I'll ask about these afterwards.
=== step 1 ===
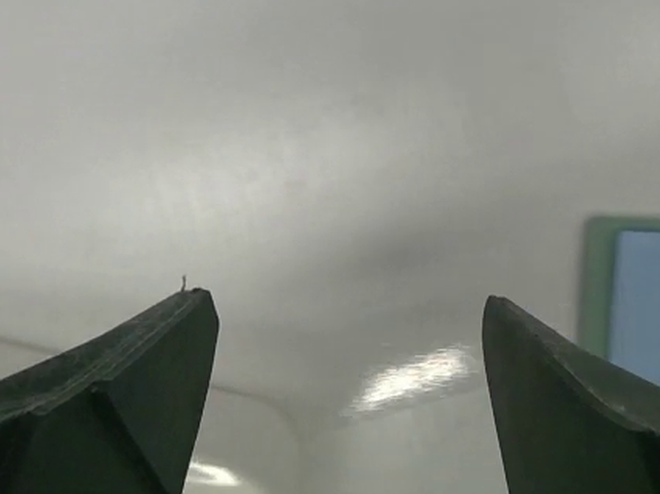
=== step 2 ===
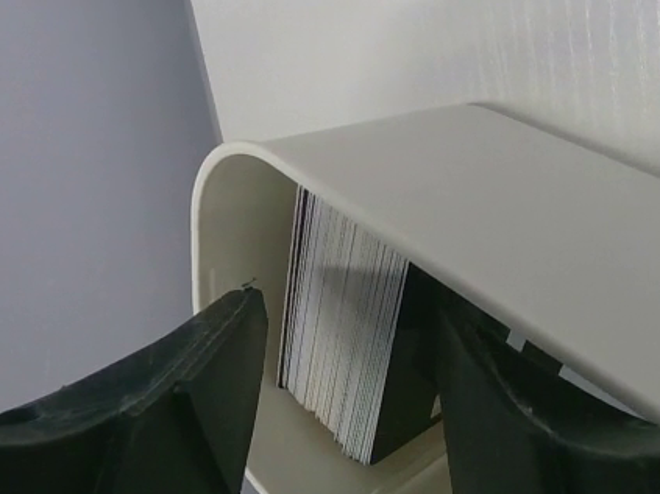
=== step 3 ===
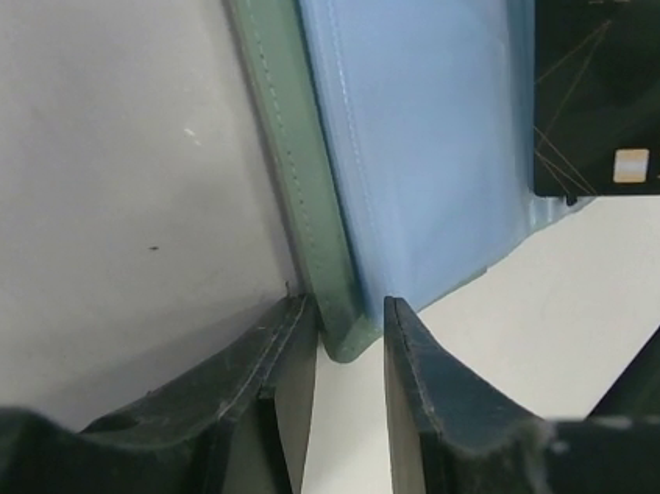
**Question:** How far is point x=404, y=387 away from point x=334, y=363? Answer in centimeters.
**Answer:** The estimated distance from point x=334, y=363 to point x=404, y=387 is 7.6 cm.

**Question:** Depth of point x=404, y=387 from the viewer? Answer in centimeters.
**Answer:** Judging by eye, point x=404, y=387 is 8.9 cm from the camera.

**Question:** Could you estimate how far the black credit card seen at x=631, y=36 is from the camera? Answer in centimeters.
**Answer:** The black credit card seen at x=631, y=36 appears at a camera distance of 15.1 cm.

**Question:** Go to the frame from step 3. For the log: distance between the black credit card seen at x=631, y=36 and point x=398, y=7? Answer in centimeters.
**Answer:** distance from the black credit card seen at x=631, y=36 to point x=398, y=7 is roughly 6.4 cm

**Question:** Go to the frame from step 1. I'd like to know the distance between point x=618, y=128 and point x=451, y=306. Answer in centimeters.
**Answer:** Point x=618, y=128 and point x=451, y=306 sit about 11.4 cm from each other.

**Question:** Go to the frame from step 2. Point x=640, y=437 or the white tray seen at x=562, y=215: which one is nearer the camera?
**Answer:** Comparing point x=640, y=437 and the white tray seen at x=562, y=215, the smaller distance from the camera belongs to point x=640, y=437.

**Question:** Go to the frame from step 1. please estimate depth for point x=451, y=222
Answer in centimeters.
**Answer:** Point x=451, y=222 is at a depth of 28.5 cm.

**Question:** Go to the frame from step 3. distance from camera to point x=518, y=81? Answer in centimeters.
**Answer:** The distance between the lens and point x=518, y=81 is 16.3 cm.

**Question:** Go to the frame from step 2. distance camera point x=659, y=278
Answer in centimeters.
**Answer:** The camera's distance to point x=659, y=278 comes out to 10.4 cm.

